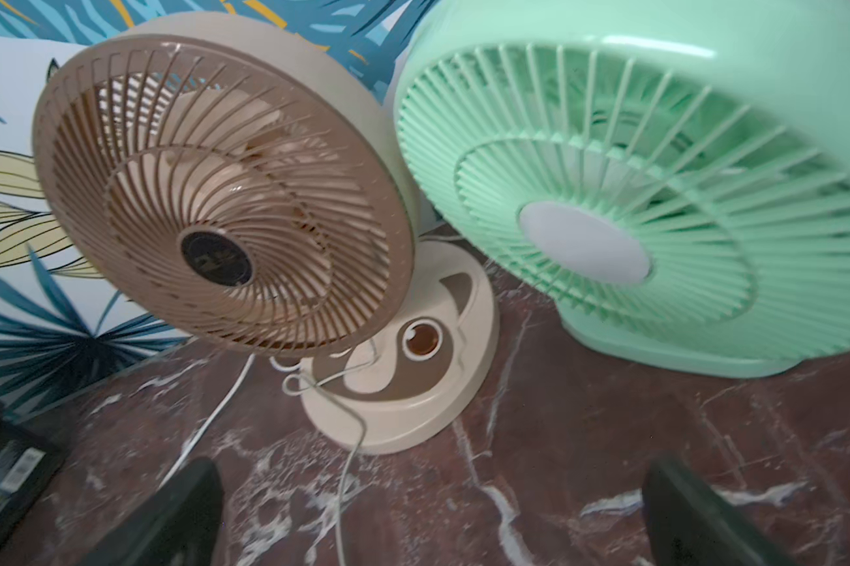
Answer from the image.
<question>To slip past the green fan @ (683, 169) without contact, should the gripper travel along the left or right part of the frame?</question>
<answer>Left.</answer>
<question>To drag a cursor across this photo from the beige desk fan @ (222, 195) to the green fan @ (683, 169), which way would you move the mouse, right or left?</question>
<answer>Right.</answer>
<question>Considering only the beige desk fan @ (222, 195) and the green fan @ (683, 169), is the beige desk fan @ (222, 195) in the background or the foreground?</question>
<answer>The background.</answer>
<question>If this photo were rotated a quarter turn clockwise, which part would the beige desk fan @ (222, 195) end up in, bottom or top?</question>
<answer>Top.</answer>
